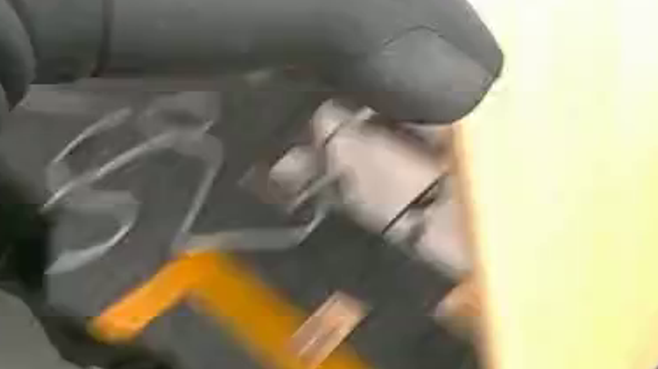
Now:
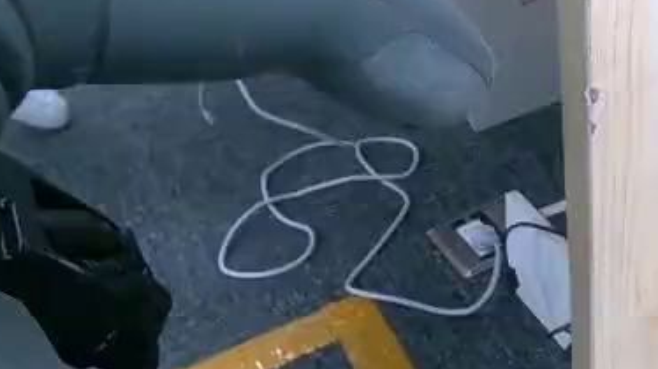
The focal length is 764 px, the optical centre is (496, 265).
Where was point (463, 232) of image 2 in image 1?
[280, 169]
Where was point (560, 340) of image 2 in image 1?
[402, 224]
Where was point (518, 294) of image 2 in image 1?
[348, 198]
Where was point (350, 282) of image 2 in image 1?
[182, 239]
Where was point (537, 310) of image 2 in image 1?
[370, 204]
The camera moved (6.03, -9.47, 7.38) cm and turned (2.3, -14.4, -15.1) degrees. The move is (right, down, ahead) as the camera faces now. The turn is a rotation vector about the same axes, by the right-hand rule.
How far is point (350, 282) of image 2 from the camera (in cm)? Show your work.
In image 1: (182, 239)
Lens distortion: small
Without the rotation = (182, 239) rotated by (-2.3, 14.4, 15.1) degrees = (400, 219)
Disparity in y = 219 - 282 = -63 px
Pixels from centre = 219 - 265 = -46 px
Depth = (focal length · move down - pixels from centre · move ahead) / disparity = (764 · (-9.47) - (-46) · 7.38) / (-63) = (-7235.08 - (-339.48)) / (-63) = -6895.6 / (-63) = 109.5 cm
